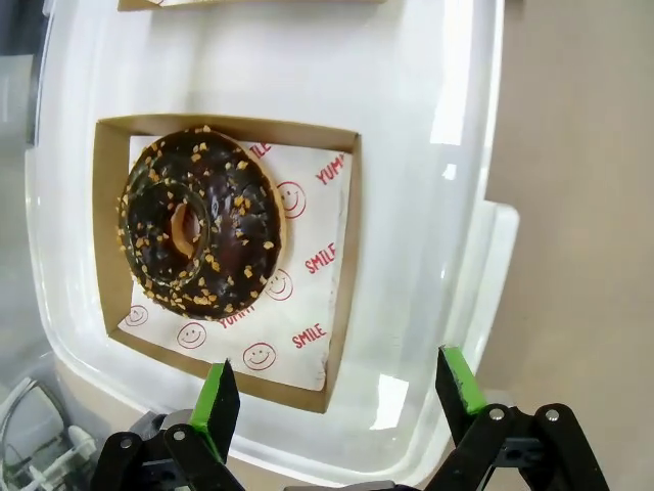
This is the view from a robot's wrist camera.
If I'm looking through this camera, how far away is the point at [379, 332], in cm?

Roughly 18.3 cm

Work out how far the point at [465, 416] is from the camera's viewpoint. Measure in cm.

Roughly 9.8 cm

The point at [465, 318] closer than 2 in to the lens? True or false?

False

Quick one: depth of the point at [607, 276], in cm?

Roughly 15.0 cm

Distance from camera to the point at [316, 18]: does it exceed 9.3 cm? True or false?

True

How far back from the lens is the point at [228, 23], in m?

Roughly 0.163 m

